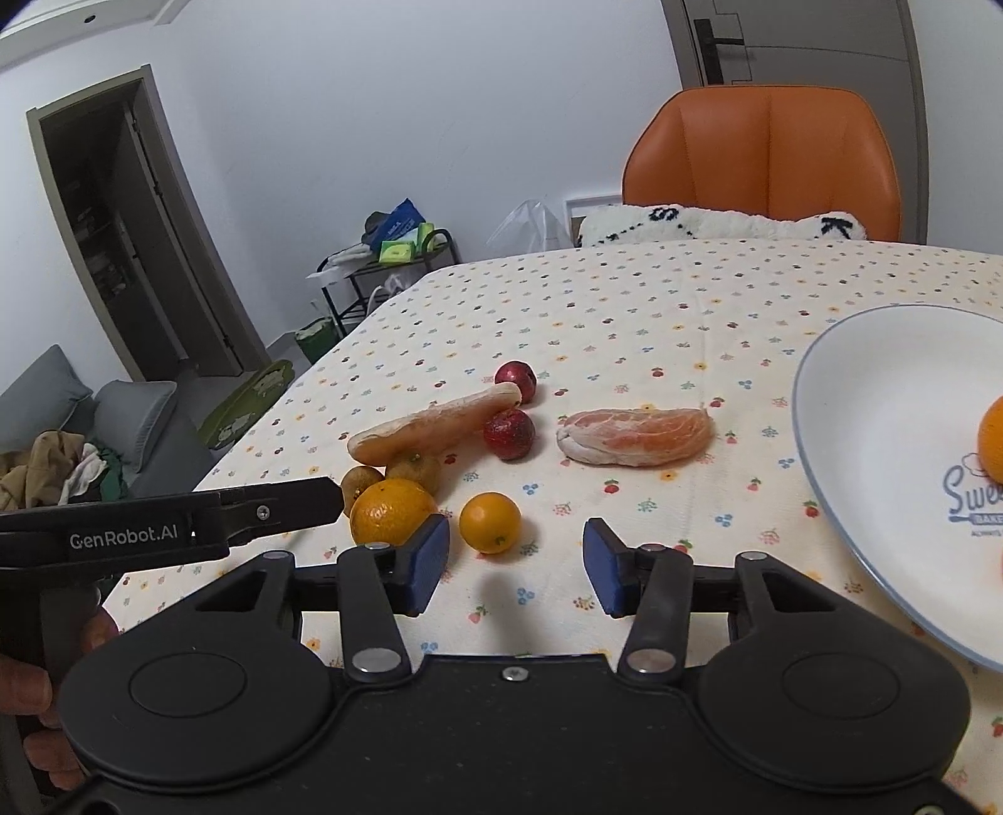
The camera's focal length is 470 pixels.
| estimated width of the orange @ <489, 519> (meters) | 0.024 |
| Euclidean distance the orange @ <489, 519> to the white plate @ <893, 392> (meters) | 0.201 |
